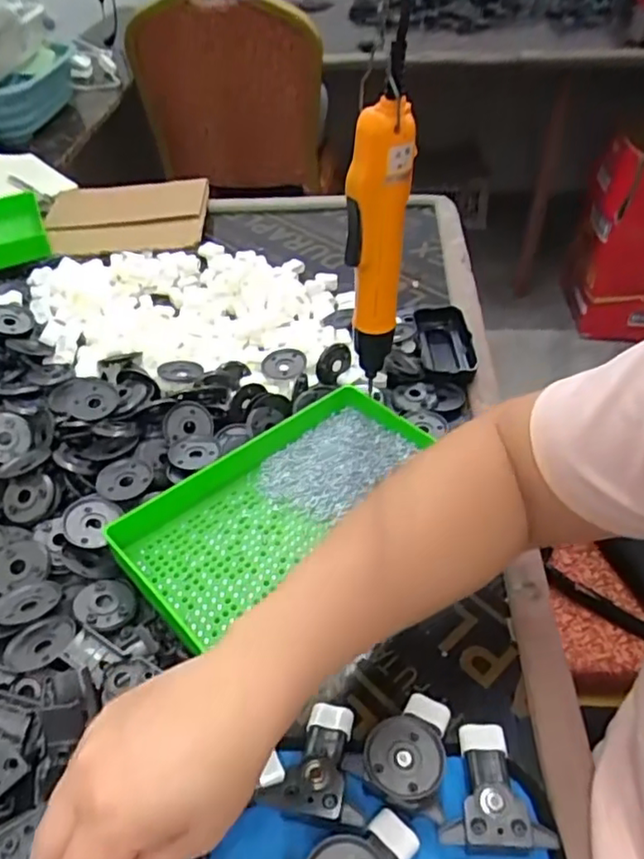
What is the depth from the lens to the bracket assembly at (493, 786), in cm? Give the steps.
Edges: (498, 725), (498, 852)
Actual size across the view: about 6.9 cm
Size in pixels = 852 - 725 = 127 px
Focal length: about 640 px
Distance from the camera = focal length * actual size / size in pixels = 640 * 6.9 / 127 = 34.8 cm
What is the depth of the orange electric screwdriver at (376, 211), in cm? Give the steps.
Edges: (397, 80), (361, 368)
Actual size across the view: about 20.1 cm
Size in pixels = sqrt((397 - 361)^2 + (368 - 80)^2) = 290 px
Distance from the camera = focal length * actual size / size in pixels = 640 * 20.1 / 290 = 44.4 cm
